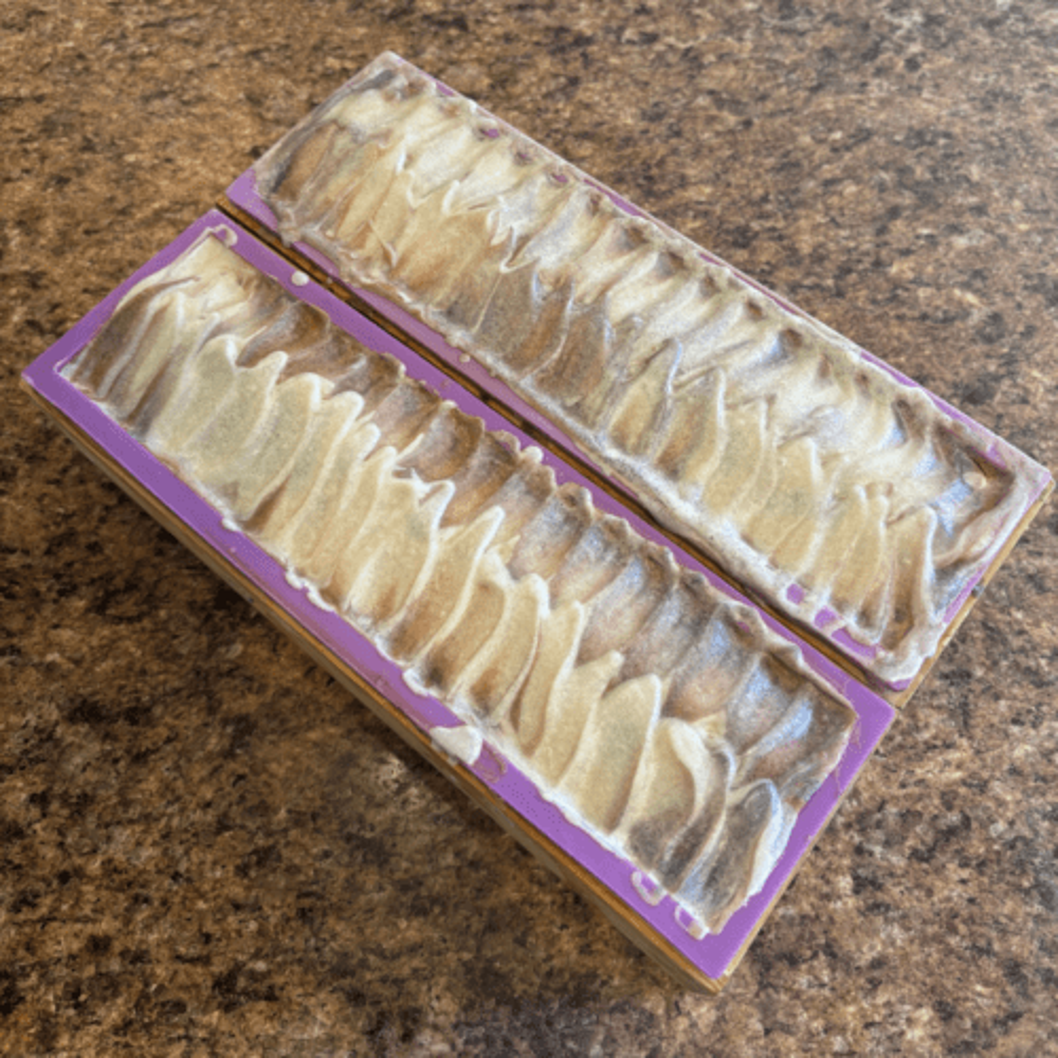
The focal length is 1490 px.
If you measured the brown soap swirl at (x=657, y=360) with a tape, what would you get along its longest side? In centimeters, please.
23.9 centimeters

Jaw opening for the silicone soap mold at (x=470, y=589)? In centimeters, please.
8.6 centimeters

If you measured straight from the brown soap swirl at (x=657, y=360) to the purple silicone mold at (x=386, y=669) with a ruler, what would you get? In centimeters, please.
12.1 centimeters

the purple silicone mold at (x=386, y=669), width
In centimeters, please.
7.9 centimeters

